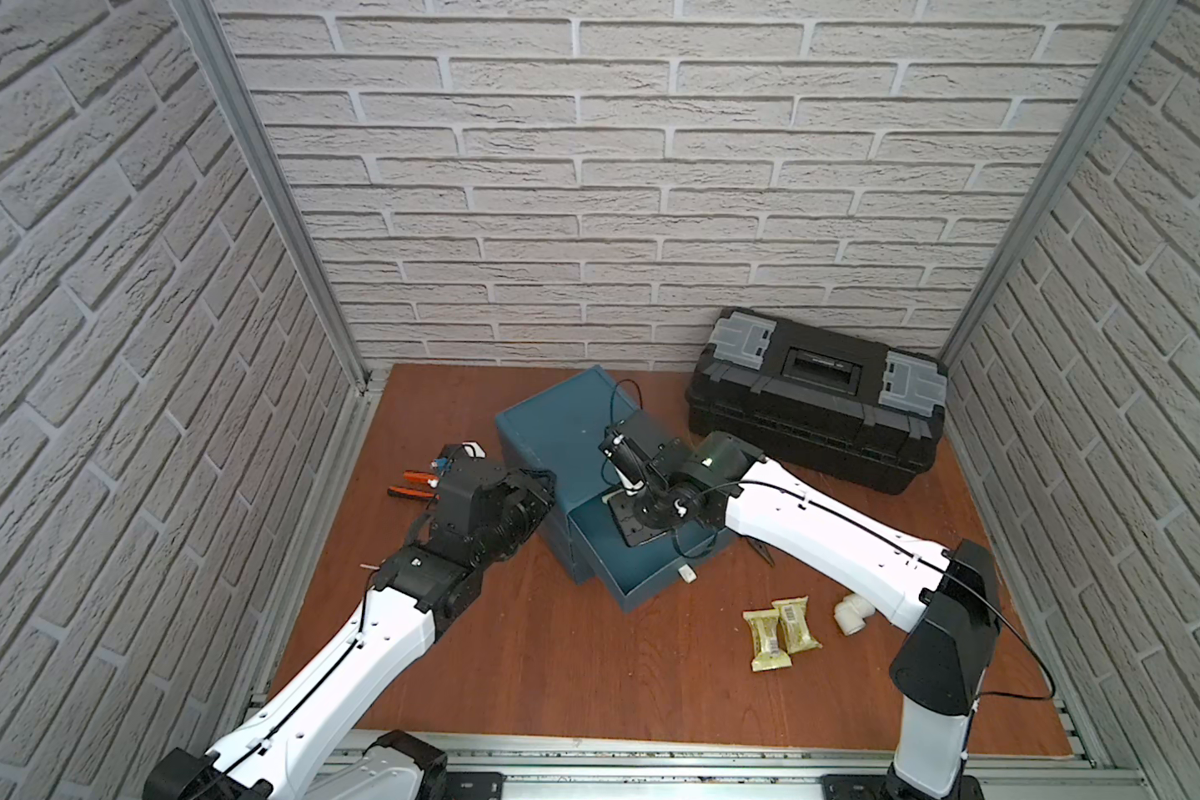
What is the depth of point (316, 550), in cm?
100.3
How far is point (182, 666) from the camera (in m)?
0.77
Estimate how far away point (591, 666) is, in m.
0.87
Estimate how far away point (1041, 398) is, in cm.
96.3
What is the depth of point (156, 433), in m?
0.72
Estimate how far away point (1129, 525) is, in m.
0.79
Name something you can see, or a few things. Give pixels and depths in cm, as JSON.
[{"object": "black plastic toolbox", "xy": [825, 400], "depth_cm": 97.0}]
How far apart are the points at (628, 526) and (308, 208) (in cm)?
75.7
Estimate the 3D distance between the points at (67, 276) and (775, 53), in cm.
85.9
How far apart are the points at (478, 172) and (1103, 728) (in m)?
1.22
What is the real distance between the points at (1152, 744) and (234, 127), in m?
1.48
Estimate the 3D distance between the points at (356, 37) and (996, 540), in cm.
125.9
